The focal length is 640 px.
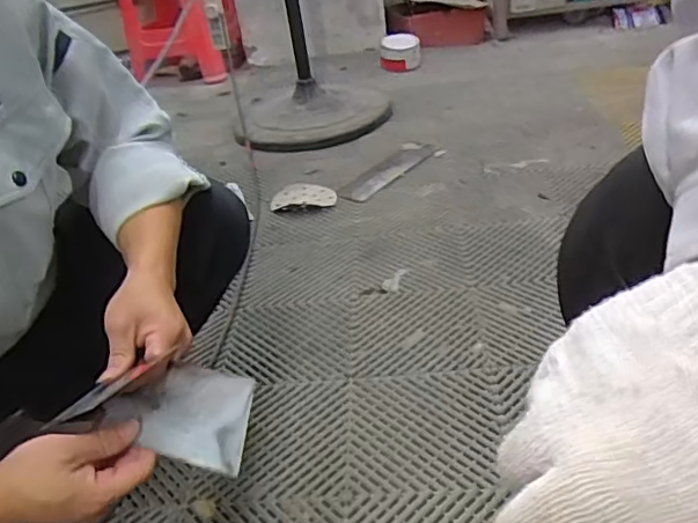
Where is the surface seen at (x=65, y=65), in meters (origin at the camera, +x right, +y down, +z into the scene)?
(-0.258, -0.178, 0.584)

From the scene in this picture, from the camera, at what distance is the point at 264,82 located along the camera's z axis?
6.146 feet

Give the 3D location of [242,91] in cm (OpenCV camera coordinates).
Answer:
(-29.5, -46.9, 178.2)

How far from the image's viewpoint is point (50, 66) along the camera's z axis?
56.6cm

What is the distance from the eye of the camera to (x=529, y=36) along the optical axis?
76.04 inches

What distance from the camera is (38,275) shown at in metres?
0.578

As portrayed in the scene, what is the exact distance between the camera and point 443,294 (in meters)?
1.034

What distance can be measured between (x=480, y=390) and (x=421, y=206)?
50.8 cm

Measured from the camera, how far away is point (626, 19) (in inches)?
74.53

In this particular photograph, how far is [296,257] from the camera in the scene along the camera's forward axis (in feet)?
3.820

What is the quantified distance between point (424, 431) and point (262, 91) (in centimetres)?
124.0

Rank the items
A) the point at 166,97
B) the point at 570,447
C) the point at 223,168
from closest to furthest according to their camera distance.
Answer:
the point at 570,447 → the point at 223,168 → the point at 166,97

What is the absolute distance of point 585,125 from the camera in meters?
1.424

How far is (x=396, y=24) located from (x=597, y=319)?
6.106 feet

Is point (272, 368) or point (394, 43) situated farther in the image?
point (394, 43)

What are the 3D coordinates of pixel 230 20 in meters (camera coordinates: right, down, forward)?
(-0.339, -0.693, 1.848)

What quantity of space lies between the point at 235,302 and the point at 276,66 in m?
1.084

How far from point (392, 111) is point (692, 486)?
1488 millimetres

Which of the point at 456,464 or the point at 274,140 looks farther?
the point at 274,140

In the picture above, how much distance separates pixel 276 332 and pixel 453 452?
1.135 feet

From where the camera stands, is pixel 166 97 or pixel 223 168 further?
pixel 166 97

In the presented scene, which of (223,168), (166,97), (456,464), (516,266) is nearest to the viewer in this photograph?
(456,464)

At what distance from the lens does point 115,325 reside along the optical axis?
0.523 metres
